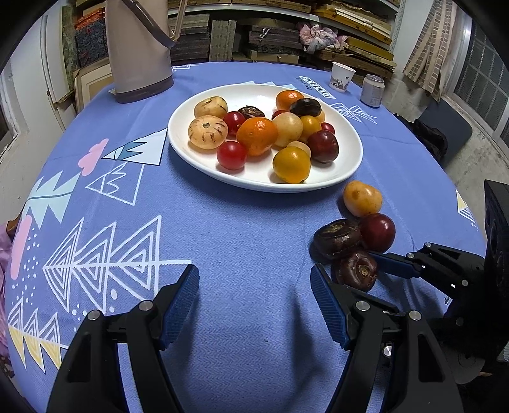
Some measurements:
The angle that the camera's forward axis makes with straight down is 36 deg.
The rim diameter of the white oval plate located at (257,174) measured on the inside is 24 cm.
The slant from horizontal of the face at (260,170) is 2 deg.
